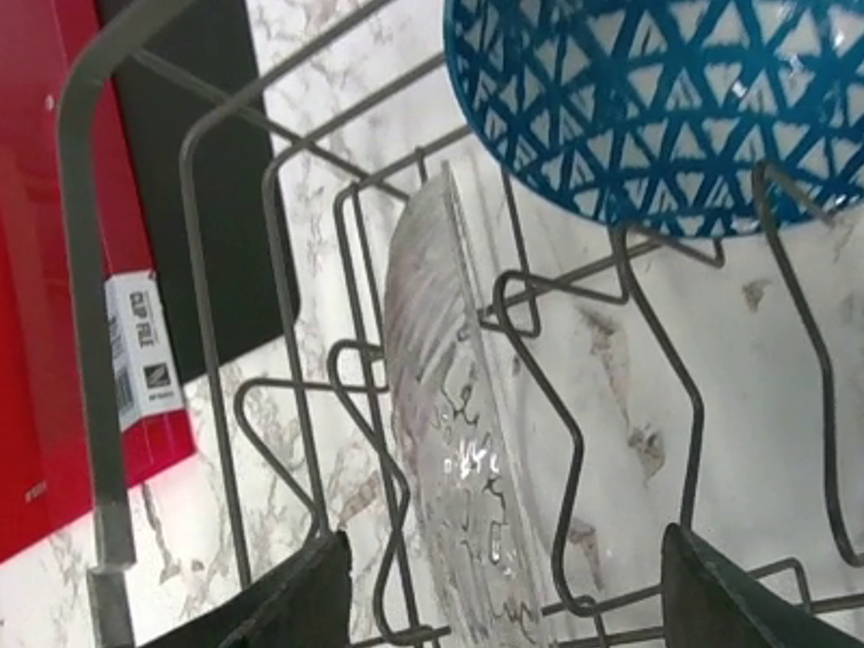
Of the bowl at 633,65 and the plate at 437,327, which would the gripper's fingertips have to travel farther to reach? the bowl
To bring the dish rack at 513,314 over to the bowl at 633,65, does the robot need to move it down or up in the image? up
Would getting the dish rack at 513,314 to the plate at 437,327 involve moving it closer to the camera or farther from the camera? closer
